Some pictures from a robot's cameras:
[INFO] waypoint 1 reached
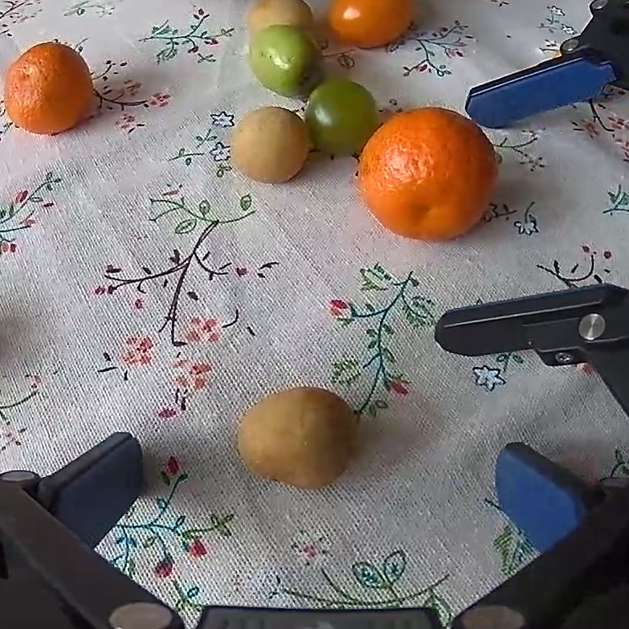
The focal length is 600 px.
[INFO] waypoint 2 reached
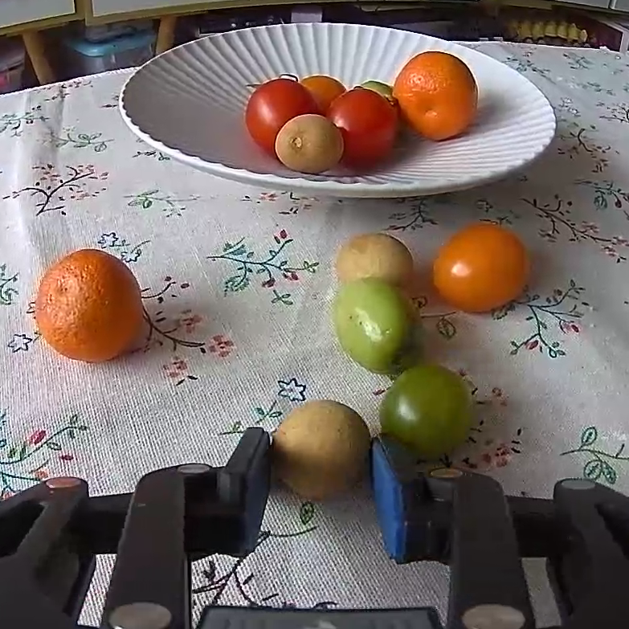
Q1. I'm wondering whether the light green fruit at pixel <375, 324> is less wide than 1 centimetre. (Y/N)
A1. N

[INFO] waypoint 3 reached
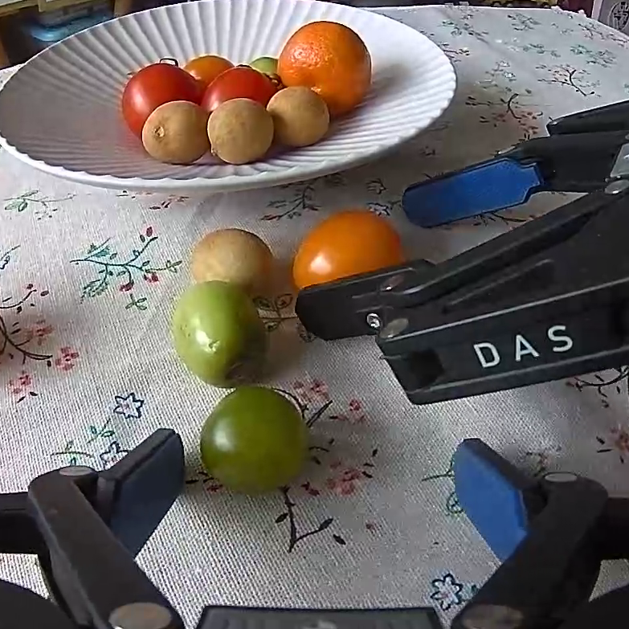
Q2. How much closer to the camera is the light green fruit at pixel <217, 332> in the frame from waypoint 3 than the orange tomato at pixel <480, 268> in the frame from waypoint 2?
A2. 4.3 centimetres

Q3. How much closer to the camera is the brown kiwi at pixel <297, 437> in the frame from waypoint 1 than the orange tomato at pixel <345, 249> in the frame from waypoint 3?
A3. 5.4 centimetres

